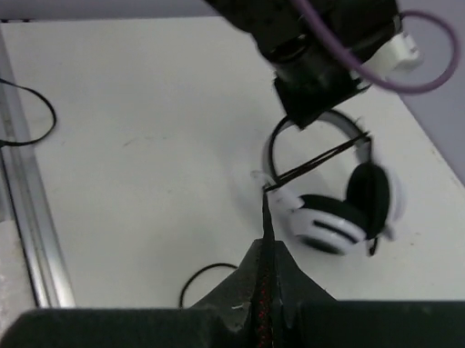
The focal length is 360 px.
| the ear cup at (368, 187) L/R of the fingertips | Right |
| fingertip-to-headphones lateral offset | 3 inches right |
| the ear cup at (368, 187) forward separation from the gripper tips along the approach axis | 9 inches |
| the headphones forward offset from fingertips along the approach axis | 7 inches |
